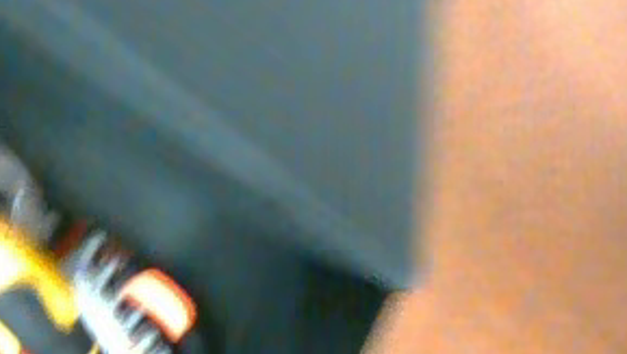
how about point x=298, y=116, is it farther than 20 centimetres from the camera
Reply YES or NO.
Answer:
YES
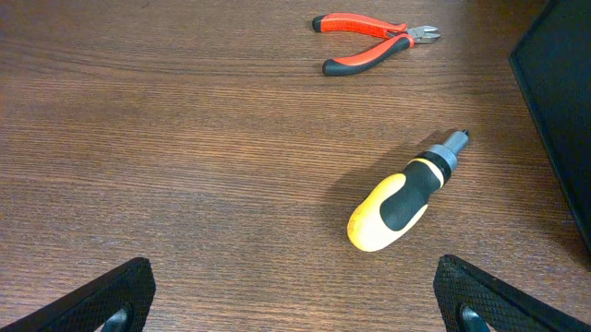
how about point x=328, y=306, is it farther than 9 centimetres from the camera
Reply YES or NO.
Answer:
YES
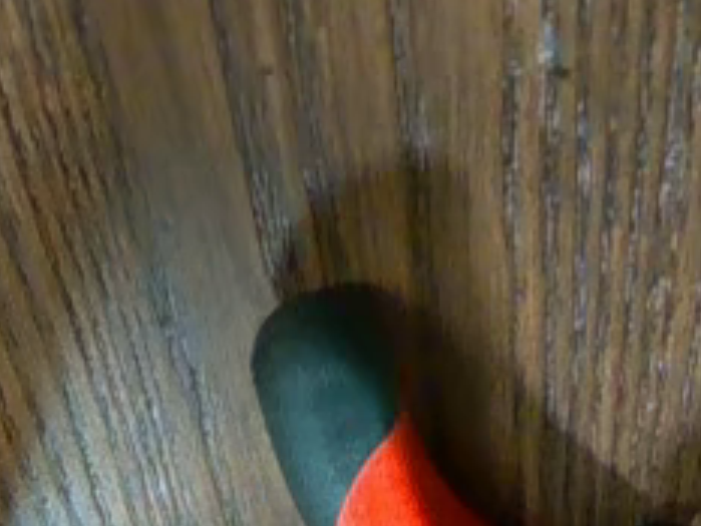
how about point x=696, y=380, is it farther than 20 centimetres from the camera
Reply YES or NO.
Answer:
NO
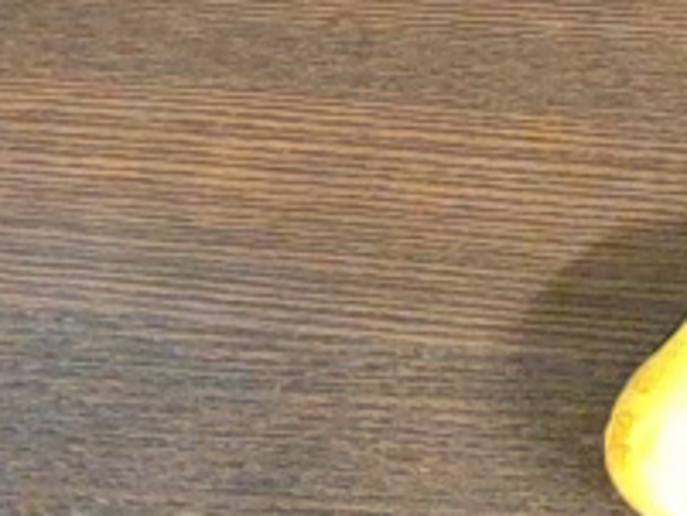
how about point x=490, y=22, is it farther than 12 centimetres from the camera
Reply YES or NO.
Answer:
YES
